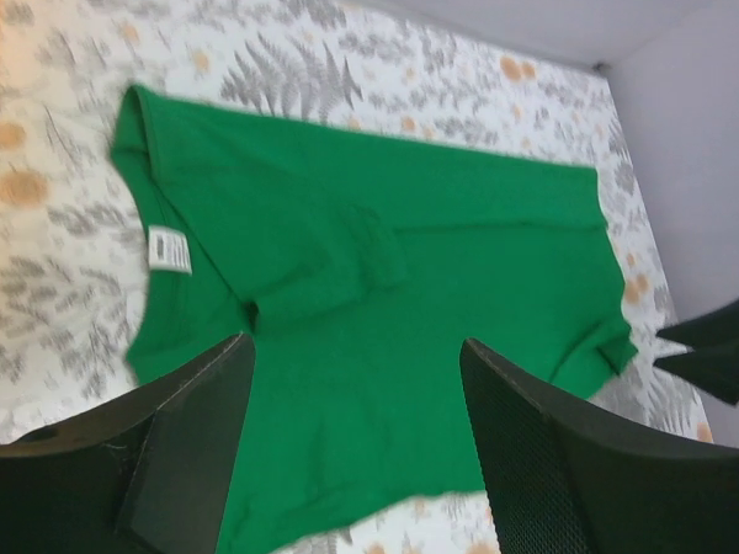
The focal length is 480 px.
Q: I'm trying to figure out if point (723, 318) or the shirt at pixel (379, 309) is closer to the camera. Which?
A: The shirt at pixel (379, 309).
Q: Going by depth from the camera, is point (12, 287) the nearer one relative to point (420, 174)?
A: Yep.
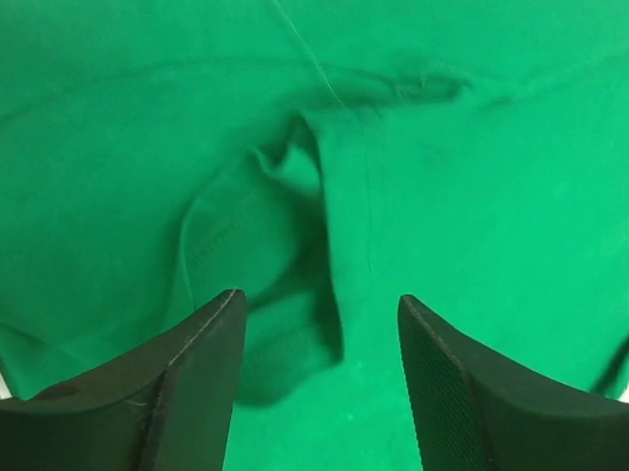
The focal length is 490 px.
Q: I'm trying to figure out if the bunched sleeve at pixel (307, 235) or point (291, 29) is closer to the camera. Which?
A: Point (291, 29).
Q: Going by depth from the camera, is point (0, 240) the nearer one relative to point (373, 234)?
A: Yep.
